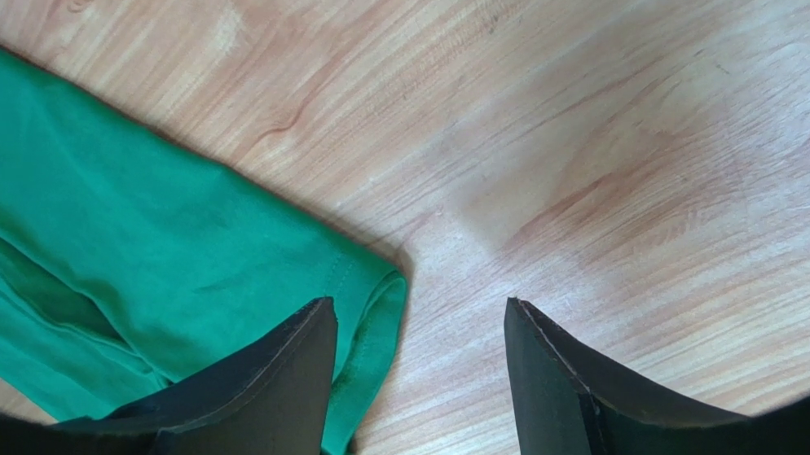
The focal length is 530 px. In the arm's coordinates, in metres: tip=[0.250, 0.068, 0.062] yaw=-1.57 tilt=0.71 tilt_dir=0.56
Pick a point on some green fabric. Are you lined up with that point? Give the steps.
Green fabric: at (110, 262)
Where the gripper would land if lowered straight down: (479, 259)
Offset right in the picture ≈ -0.203 m
Offset up in the picture ≈ -0.025 m
Picture right, in the arm's axes = (cos(yaw), sin(yaw)) = (cos(-1.57), sin(-1.57)) = (0.001, -1.000)
Picture up, in the arm's axes = (-sin(yaw), cos(yaw)) = (1.000, 0.001)
Move = offset right × picture right + offset up × picture up = -0.203 × (0.001, -1.000) + (-0.025) × (1.000, 0.001) = (-0.025, 0.203) m
Target = tip + move = (0.250, 0.068) + (-0.025, 0.203) = (0.225, 0.271) m
Distance to move = √((-0.025)² + 0.203²) = 0.205 m
Lined up (within 0.02 m)? 0.205 ≥ 0.02, so no
